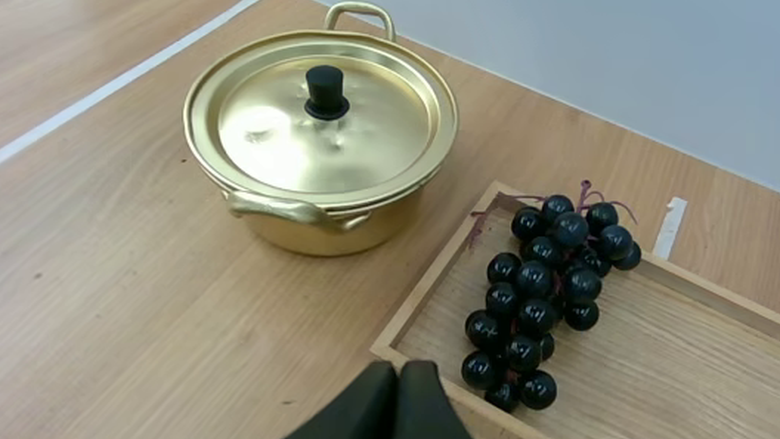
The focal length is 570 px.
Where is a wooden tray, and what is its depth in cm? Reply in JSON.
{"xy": [714, 430], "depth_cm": 33.1}
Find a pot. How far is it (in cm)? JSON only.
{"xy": [321, 152], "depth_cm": 34.3}
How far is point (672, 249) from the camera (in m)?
0.429
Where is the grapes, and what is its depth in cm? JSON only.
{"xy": [545, 287], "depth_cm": 32.3}
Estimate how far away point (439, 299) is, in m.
0.365
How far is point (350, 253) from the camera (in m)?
0.385
